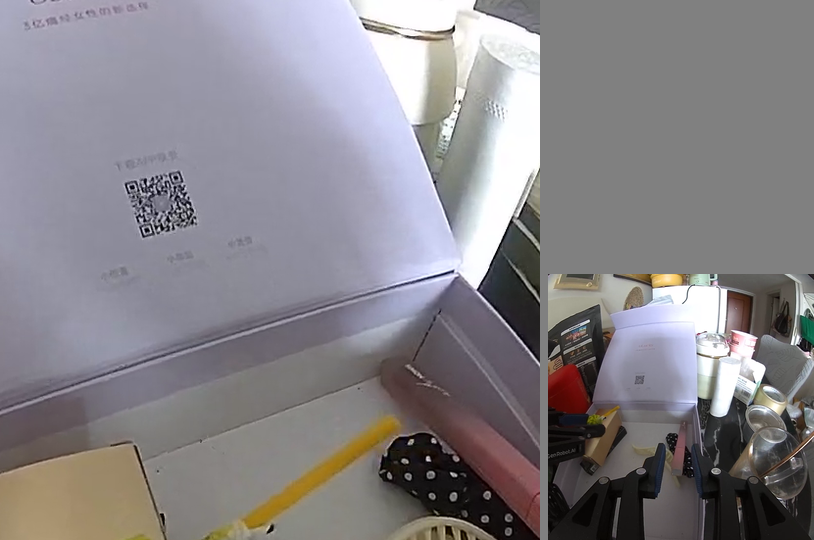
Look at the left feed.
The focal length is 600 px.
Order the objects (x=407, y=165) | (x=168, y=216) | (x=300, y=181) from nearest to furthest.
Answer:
1. (x=168, y=216)
2. (x=300, y=181)
3. (x=407, y=165)

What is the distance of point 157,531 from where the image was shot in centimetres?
13.4

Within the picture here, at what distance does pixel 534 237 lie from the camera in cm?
37.6

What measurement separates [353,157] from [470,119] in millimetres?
77

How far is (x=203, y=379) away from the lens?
191 mm

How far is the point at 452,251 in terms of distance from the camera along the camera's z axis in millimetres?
231

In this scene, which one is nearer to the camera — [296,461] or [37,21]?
[37,21]

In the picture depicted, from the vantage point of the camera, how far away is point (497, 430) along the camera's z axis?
0.222 meters

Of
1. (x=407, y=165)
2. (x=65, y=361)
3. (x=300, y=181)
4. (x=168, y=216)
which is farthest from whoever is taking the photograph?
(x=407, y=165)

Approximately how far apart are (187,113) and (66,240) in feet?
0.200

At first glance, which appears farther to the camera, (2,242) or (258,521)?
(258,521)

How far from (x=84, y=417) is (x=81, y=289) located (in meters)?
0.039

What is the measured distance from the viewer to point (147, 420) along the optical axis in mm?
190

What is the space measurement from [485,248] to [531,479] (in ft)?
0.469

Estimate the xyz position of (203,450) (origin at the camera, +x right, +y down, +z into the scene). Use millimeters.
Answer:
(-24, 66, 213)

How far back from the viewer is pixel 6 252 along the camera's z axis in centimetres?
16.3

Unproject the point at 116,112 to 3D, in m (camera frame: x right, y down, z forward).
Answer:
(-0.046, -0.053, 0.187)

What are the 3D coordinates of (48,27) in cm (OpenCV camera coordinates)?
(-6.9, -8.8, 18.7)

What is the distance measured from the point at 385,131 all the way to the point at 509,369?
0.327ft

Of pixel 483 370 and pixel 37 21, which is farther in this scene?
pixel 483 370

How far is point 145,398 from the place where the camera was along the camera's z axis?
0.182m

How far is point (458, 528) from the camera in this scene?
0.188m

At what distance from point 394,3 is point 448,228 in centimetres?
10.3
